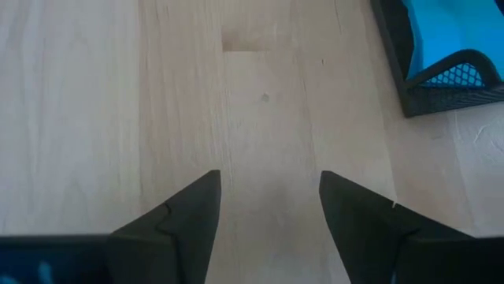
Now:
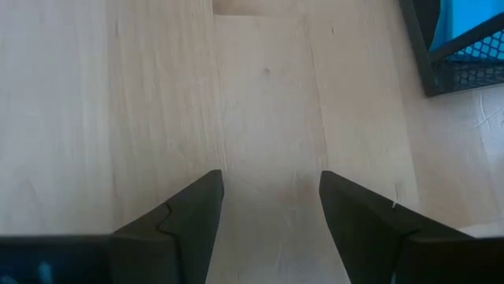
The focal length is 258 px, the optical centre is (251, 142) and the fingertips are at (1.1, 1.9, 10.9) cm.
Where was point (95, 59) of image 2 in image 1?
[129, 87]
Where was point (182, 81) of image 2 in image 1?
[196, 105]
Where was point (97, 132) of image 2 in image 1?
[129, 145]
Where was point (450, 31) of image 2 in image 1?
[421, 63]
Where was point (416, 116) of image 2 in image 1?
[397, 135]
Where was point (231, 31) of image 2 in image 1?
[237, 64]
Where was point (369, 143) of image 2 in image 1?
[354, 157]
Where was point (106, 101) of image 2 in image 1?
[137, 120]
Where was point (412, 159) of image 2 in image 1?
[392, 172]
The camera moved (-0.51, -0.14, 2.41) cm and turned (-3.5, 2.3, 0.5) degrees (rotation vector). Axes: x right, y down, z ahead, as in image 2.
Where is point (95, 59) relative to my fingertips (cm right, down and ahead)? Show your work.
In image 1: (129, 87)
Lens distortion: small
Corrected for the turn = (129, 87) rotated by (3.5, -2.3, -0.5) degrees = (114, 70)
Shift in x = 114 - 95 = 19 px
Pixels from centre = 114 - 251 = -137 px
Depth = (focal length * move right - pixels from centre * move ahead) / shift = (258 * (-0.51) - (-137) * 2.41) / 19 = (-131.58 - (-330.17)) / 19 = 198.59 / 19 = 10.5 cm
Right of the camera = (x - centre x) * depth / focal length = (95 - 251) * 10.5 / 258 = -6.3 cm
Down from the camera = (y - centre y) * depth / focal length = (59 - 142) * 10.5 / 258 = -3.4 cm
Offset = (right, down, depth) - fingertips = (-6.3, -3.4, 10.5) - (1.1, 1.9, 10.9) = (-7.4, -5.3, -0.4) cm
Would closing now pinch that exact spot? no
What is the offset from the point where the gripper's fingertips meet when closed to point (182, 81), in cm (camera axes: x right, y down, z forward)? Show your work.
In image 1: (196, 105)
Lens distortion: small
Corrected for the turn = (196, 105) rotated by (3.5, -2.3, -0.5) degrees = (184, 89)
Shift in y = 89 - 81 = 8 px, too small to triangulate
Depth ~ 11.3 cm
Right of the camera = (x - centre x) * depth / focal length = (182 - 251) * 11.3 / 258 = -3.0 cm
Down from the camera = (y - centre y) * depth / focal length = (81 - 142) * 11.3 / 258 = -2.7 cm
Offset = (right, down, depth) - fingertips = (-3.0, -2.7, 11.3) - (1.1, 1.9, 10.9) = (-4.1, -4.6, 0.4) cm
Would closing now pinch that exact spot? no
